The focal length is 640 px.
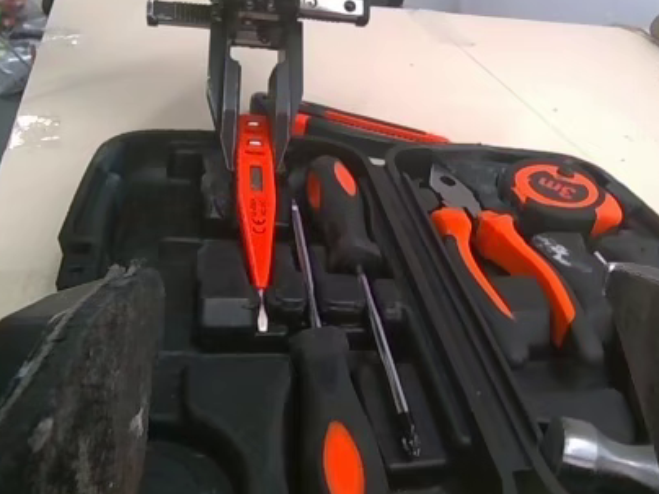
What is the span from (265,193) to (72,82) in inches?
9.28

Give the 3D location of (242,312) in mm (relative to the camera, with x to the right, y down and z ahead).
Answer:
(-34, 25, 248)

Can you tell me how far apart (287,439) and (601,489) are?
0.104m

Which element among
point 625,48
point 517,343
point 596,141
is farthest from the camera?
point 625,48

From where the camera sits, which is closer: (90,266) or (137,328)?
(137,328)

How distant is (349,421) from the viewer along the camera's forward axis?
205mm

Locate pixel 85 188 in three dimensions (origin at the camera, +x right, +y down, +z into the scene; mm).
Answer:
(-108, -26, 282)

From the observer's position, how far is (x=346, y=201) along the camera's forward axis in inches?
11.99

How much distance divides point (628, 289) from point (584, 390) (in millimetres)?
163

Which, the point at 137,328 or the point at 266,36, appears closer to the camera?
the point at 137,328

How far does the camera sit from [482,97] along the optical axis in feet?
1.779

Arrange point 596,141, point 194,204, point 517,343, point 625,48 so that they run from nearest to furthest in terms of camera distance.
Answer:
1. point 517,343
2. point 194,204
3. point 596,141
4. point 625,48

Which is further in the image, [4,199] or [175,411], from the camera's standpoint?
[4,199]

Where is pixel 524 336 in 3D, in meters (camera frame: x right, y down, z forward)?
(0.079, 0.036, 0.258)

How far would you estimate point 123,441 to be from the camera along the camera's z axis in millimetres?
79

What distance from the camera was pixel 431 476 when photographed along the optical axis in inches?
8.22

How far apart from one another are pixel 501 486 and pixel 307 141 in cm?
21.8

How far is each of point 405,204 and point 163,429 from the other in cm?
16.0

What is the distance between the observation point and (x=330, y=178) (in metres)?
0.319

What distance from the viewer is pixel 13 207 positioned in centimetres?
31.6

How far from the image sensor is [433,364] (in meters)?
0.234

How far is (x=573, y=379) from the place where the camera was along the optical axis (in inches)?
9.70

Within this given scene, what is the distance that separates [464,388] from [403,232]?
9.2 centimetres
